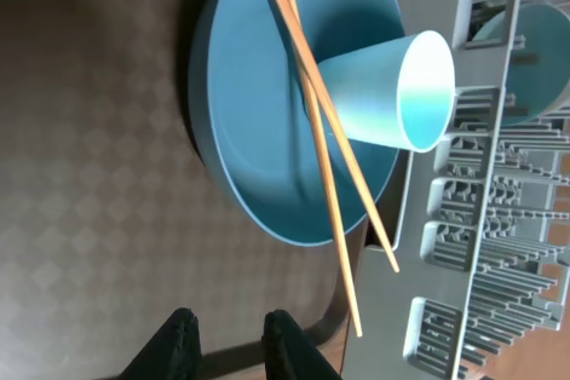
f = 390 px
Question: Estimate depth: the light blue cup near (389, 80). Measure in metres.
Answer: approximately 0.232 m

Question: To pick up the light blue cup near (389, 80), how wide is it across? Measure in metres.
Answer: approximately 0.085 m

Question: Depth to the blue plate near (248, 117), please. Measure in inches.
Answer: approximately 10.6 in

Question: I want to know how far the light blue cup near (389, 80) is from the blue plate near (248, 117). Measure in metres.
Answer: approximately 0.091 m

